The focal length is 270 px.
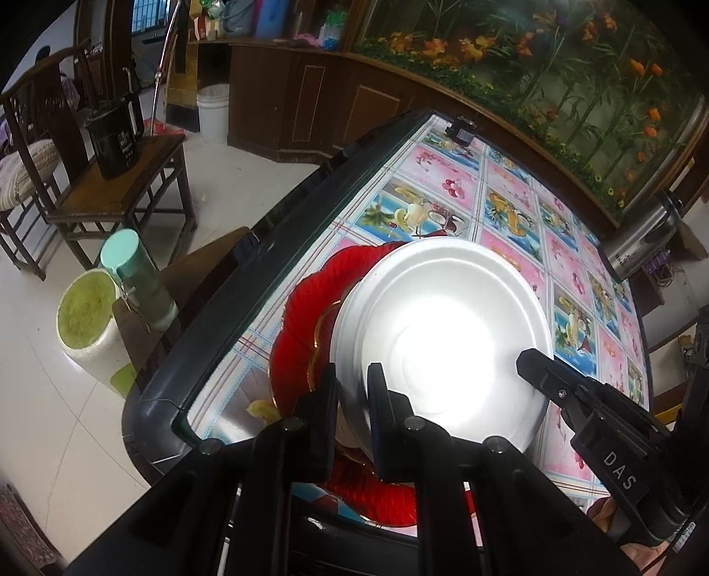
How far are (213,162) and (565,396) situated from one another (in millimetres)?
1740

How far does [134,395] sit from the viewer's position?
146 millimetres

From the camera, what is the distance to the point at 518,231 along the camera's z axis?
0.368 meters

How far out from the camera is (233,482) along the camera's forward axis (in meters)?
0.062

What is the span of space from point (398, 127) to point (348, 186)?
0.825 ft

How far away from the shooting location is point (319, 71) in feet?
3.222

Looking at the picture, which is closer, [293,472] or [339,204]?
[293,472]

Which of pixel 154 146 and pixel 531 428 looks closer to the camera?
pixel 531 428

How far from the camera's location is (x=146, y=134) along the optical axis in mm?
1294

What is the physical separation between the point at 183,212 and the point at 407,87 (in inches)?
45.94

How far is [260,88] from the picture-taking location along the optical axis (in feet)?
3.446

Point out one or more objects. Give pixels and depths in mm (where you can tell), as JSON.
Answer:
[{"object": "wooden chair", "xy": [122, 180]}, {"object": "white plate", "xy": [443, 332], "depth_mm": 154}, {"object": "long planted aquarium", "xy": [554, 75]}, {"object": "red scalloped plate", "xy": [310, 301], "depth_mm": 164}, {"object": "green-capped bottle", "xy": [133, 275], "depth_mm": 264}]

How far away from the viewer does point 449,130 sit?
476 millimetres

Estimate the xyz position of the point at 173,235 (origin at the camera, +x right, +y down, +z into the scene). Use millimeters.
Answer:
(-780, -283, 986)

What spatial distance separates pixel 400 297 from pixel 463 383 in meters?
0.067

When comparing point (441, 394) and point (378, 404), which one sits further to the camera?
point (441, 394)

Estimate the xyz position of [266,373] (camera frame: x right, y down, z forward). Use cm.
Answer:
(-5.8, 5.1, 17.6)

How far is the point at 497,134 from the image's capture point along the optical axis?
0.968 metres
